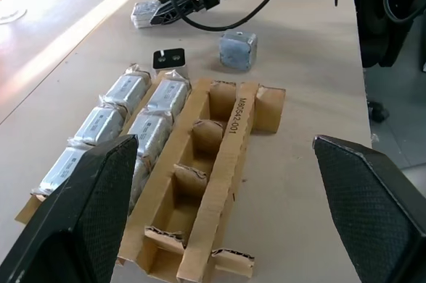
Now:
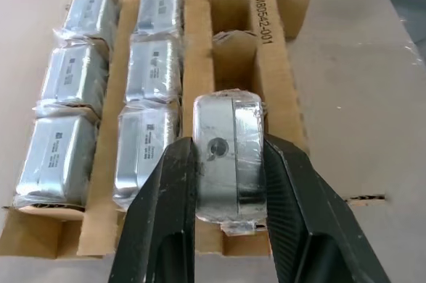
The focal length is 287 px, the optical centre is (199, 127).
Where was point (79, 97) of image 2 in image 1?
[95, 140]
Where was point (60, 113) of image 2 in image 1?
[80, 146]
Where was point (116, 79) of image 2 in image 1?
[124, 134]
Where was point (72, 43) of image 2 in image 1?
[106, 106]
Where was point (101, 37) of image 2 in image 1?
[125, 105]
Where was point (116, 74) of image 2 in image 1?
[125, 130]
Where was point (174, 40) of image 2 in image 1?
[165, 118]
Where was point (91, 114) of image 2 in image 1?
hidden
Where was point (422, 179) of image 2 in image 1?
[327, 273]
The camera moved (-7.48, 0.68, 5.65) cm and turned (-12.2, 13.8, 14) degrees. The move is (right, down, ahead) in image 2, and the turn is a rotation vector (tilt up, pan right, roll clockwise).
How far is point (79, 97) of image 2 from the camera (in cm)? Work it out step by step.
In image 1: (95, 140)
Lens distortion: small
Without the rotation = (95, 140) rotated by (12.2, -13.8, -14) degrees = (7, 114)
Disparity in x = 7 - 79 = -72 px
Pixels from centre = 7 - 199 = -192 px
Depth = (focal length * move right - pixels from centre * move ahead) / disparity = (287 * (-7.48) - (-192) * 5.65) / (-72) = (-2146.76 - (-1084.8)) / (-72) = -1061.96 / (-72) = 14.7 cm
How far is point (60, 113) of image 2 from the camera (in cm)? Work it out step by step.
In image 1: (80, 146)
Lens distortion: small
Without the rotation = (80, 146) rotated by (12.2, -13.8, -14) degrees = (-9, 125)
Disparity in x = -9 - 60 = -69 px
Pixels from centre = -9 - 199 = -208 px
Depth = (focal length * move right - pixels from centre * move ahead) / disparity = (287 * (-7.48) - (-208) * 5.65) / (-69) = (-2146.76 - (-1175.2)) / (-69) = -971.56 / (-69) = 14.1 cm
